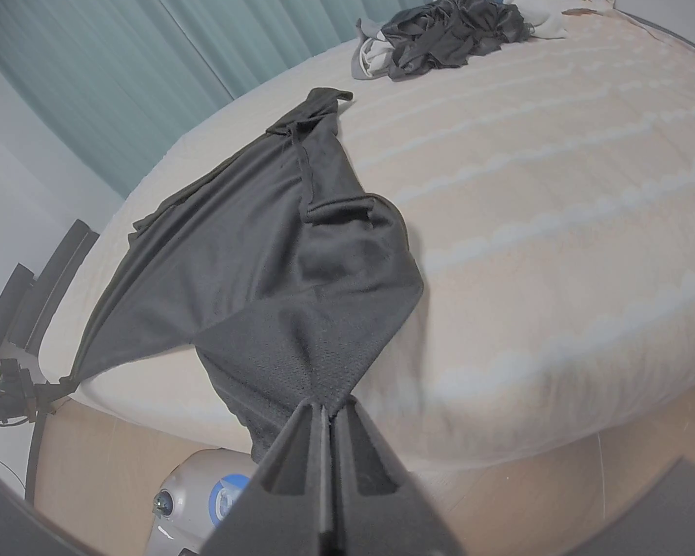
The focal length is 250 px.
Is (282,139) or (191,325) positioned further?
(282,139)

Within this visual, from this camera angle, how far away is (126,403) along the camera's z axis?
218 mm

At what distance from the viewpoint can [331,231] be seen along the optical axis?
0.202 meters

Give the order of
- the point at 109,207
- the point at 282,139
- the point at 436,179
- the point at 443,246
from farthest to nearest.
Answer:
the point at 109,207 > the point at 282,139 > the point at 436,179 > the point at 443,246

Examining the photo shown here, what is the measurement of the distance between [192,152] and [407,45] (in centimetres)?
74.0

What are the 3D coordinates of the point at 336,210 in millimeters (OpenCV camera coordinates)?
(-9, -54, 199)

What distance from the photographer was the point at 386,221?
16.8cm

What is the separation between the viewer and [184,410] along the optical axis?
0.181m

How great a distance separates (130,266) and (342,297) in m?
0.424

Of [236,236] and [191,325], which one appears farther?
[236,236]

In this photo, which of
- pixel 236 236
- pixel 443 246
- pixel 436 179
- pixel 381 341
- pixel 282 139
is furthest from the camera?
pixel 282 139

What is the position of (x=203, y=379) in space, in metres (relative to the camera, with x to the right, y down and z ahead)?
(-0.118, 0.086, 0.182)

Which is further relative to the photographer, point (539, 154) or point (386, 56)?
point (386, 56)

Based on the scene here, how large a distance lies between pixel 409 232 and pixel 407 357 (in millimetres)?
91

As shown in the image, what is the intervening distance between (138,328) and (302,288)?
229 mm

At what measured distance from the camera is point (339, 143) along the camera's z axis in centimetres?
28.6

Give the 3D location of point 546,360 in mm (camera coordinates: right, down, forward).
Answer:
(103, 43, 110)

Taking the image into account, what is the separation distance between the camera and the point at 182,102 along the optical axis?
1.296 meters

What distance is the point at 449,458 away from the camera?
0.125 m

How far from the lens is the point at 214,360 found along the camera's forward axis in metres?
0.154

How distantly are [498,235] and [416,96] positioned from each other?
0.272 metres

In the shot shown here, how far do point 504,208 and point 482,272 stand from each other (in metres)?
0.057

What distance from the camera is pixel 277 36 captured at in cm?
106.0
